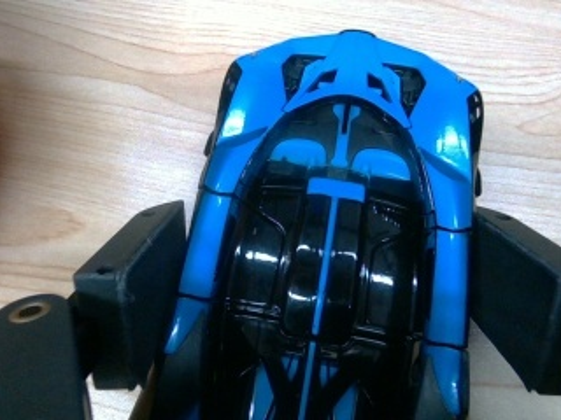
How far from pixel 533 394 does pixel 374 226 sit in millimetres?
62

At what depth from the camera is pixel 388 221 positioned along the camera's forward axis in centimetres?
7.8

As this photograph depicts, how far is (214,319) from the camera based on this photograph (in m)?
0.074

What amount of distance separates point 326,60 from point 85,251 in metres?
0.085

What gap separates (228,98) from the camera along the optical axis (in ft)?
0.290

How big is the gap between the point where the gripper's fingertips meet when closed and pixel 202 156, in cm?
4.1

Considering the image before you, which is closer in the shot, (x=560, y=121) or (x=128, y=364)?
(x=128, y=364)

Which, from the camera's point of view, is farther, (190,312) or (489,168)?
(489,168)

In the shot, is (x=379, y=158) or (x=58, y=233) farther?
(x=58, y=233)

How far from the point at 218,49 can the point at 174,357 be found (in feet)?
0.346

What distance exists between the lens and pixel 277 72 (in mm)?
90

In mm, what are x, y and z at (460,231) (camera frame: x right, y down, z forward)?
(36, 4, 76)

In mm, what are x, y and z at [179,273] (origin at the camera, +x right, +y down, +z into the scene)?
(-22, 14, 82)

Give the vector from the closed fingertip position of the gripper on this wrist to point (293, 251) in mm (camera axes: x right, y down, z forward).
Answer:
(-6, 2, -37)

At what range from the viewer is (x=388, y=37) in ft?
0.436

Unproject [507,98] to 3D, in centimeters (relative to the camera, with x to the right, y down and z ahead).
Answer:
(7.3, -3.6, 12.2)

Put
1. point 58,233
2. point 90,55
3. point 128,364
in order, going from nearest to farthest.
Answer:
point 128,364 → point 58,233 → point 90,55

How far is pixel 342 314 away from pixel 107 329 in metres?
0.041

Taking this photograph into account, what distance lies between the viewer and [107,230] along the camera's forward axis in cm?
11.2

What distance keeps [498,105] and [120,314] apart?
12.4 cm

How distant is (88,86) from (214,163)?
7.7cm

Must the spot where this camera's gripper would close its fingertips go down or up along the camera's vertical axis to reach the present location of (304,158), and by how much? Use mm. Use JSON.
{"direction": "up", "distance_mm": 18}

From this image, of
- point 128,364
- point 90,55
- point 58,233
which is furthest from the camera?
point 90,55

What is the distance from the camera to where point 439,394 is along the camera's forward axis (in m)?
0.066

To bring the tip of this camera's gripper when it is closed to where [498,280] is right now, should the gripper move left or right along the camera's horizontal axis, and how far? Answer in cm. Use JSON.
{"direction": "right", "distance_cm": 3.4}

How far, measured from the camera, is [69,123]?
125mm

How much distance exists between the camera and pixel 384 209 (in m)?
0.079
